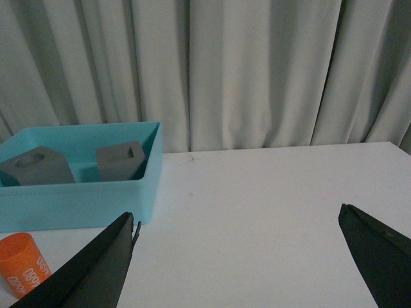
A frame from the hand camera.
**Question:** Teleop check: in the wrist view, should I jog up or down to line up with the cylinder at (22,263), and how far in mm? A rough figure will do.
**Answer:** down by 203

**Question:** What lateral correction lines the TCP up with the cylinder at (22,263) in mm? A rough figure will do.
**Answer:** left by 236

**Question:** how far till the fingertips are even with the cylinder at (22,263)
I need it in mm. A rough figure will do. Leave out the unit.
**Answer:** 130

